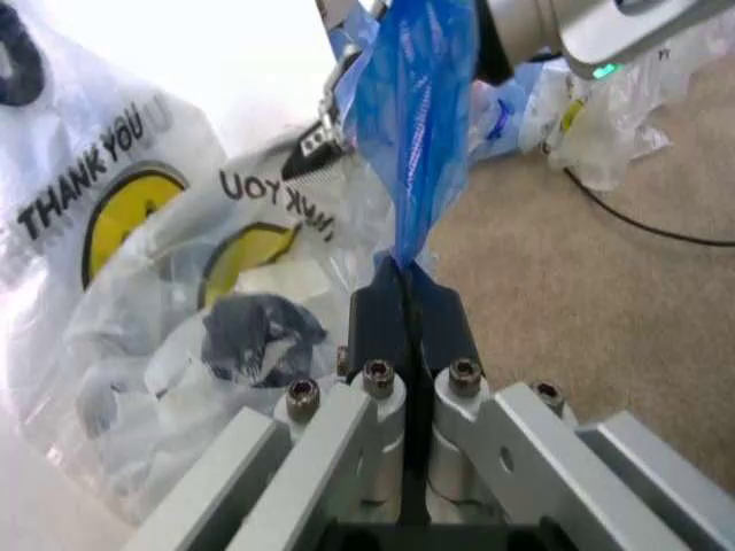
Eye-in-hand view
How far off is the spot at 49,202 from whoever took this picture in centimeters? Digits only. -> 32.2
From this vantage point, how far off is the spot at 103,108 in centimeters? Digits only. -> 37.6
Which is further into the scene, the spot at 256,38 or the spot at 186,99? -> spot at 256,38
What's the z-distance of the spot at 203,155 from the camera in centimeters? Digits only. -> 48.1
